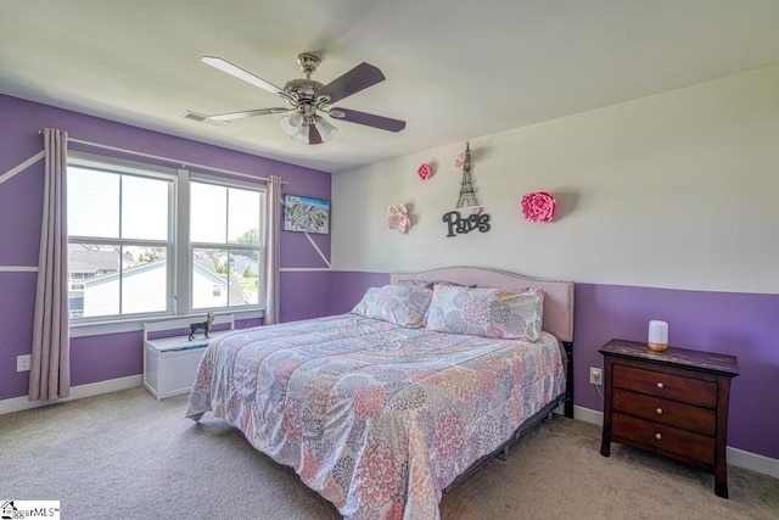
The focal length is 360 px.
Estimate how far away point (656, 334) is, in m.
2.34
